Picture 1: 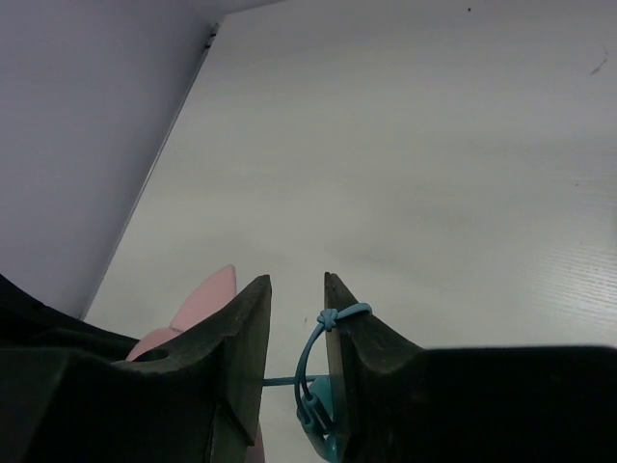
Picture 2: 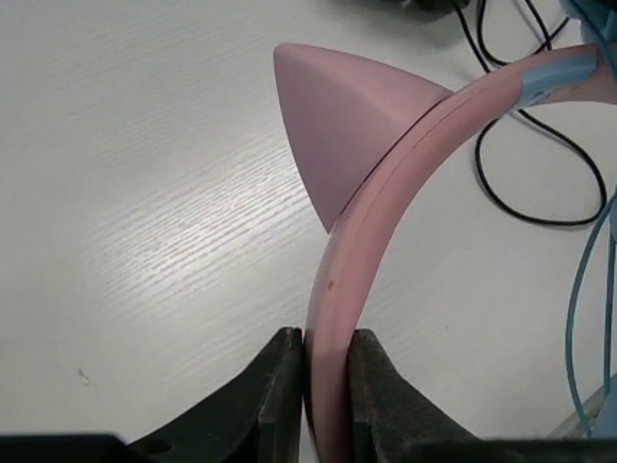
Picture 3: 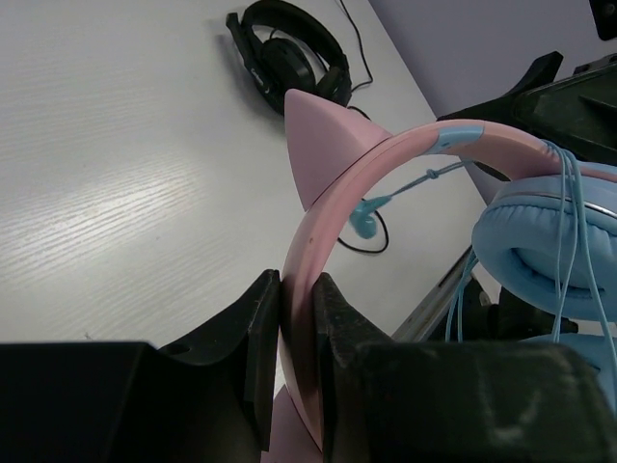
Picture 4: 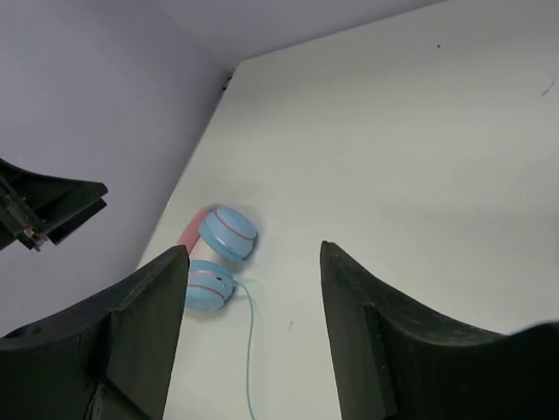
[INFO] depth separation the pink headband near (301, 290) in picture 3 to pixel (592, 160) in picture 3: 64 mm
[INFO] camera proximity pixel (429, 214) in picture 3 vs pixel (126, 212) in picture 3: Pixel (126, 212) in picture 3
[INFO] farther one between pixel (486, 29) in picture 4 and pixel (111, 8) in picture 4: Pixel (111, 8) in picture 4
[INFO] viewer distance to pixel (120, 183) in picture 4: 839 mm
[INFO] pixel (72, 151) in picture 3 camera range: 323 mm
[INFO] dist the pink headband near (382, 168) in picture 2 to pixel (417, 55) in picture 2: 314 mm
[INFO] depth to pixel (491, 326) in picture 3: 471 mm
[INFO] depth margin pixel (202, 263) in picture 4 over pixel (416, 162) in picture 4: 77 mm
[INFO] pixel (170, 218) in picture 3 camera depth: 355 mm
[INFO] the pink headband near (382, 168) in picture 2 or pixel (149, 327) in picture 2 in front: The pink headband near (382, 168) in picture 2
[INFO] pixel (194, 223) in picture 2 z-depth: 343 mm
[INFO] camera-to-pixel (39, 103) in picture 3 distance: 319 mm
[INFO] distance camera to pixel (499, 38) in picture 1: 425 mm
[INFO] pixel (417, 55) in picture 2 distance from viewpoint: 420 mm
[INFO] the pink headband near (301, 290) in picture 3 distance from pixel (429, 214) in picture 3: 516 mm
